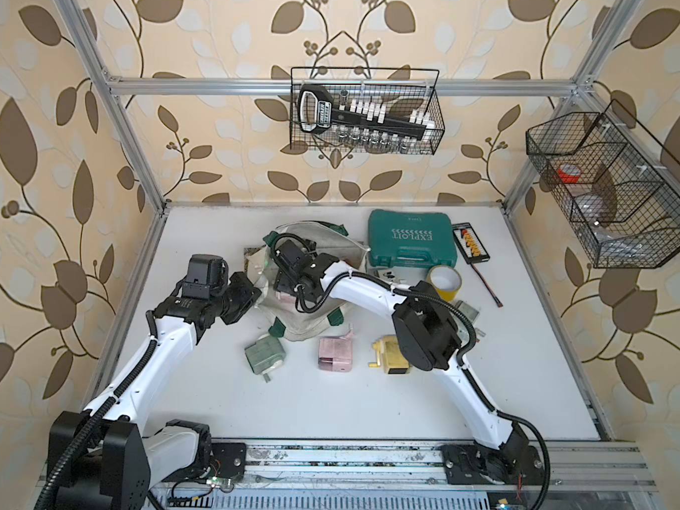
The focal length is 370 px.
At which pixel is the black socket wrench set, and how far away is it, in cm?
(348, 121), 86.9 cm
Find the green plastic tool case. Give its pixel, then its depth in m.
(401, 239), 1.067 m
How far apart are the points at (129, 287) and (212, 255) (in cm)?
54.5
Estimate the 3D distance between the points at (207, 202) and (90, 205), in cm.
39.1
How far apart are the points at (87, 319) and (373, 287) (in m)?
0.70
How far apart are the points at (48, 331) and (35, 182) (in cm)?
30.6
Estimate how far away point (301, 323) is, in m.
0.91
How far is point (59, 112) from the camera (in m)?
0.79
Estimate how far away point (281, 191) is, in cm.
121.6
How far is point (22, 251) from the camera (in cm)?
69.3
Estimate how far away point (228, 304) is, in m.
0.71
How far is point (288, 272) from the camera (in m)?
0.77
